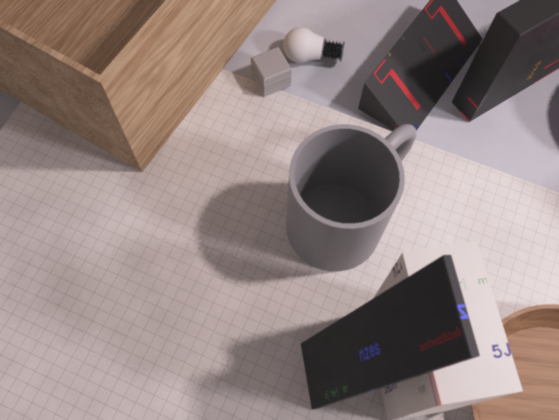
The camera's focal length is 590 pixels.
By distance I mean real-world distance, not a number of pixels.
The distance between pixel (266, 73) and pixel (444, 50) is 14.5 cm.
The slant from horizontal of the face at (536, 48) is 90°.
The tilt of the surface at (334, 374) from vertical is 18°.
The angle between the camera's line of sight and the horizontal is 67°.
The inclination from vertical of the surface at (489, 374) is 90°.
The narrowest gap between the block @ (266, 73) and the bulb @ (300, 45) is 0.7 cm.
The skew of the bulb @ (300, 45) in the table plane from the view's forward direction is 81°.
